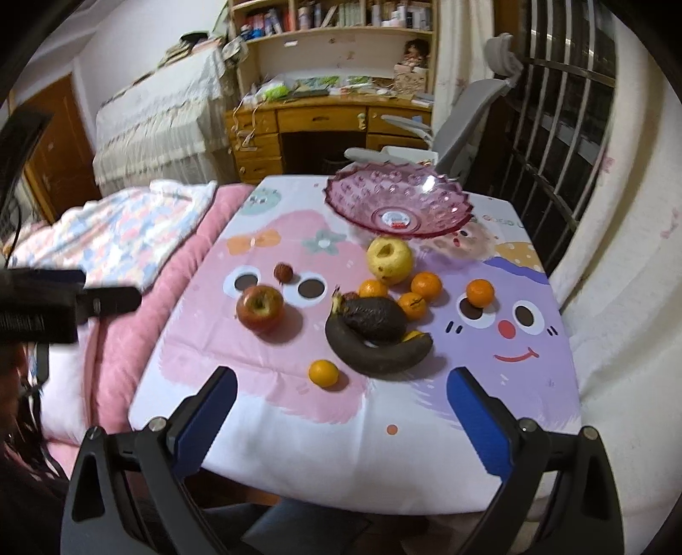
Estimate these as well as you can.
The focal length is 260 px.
Input: Is the dark avocado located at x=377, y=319 thinner than 3 cm across? Format: JSON
Output: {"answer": false}
Input: Does the yellow pear exceed the width that fits between gripper fingers opened to 4 cm? Format: JSON
Output: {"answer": true}
Input: In the camera's frame, what displacement brings the dark long fruit located at x=391, y=359 to where the dark avocado located at x=377, y=319 is? Give left/right, up/down and forward/back. In cm, please. Use signs: + is right and up and forward. Format: JSON
Output: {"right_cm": -1.4, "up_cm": 4.4, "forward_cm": 1.7}
